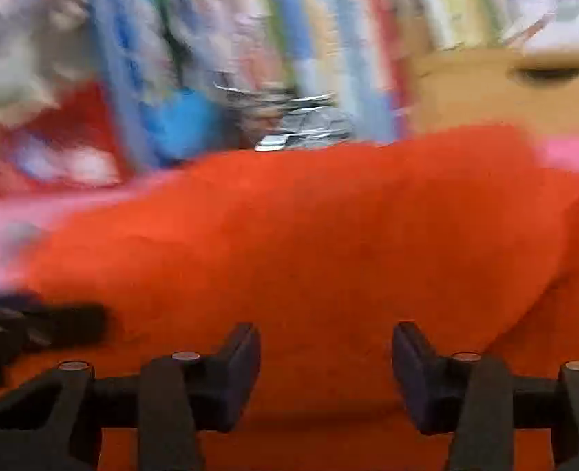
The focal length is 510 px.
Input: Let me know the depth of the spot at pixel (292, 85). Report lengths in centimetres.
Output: 54.1 cm
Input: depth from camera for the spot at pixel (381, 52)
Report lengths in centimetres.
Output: 46.8 cm
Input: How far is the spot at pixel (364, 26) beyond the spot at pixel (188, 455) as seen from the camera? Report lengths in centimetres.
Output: 40.4 cm
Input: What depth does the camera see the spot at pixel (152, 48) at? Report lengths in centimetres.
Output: 54.8 cm
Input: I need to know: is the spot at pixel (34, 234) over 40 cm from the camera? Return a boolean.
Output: true
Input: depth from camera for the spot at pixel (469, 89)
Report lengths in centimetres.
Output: 41.7 cm
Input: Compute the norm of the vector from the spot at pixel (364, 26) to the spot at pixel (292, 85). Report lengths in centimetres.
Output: 10.7 cm
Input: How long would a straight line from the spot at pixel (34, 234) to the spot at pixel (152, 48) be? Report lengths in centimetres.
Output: 24.5 cm
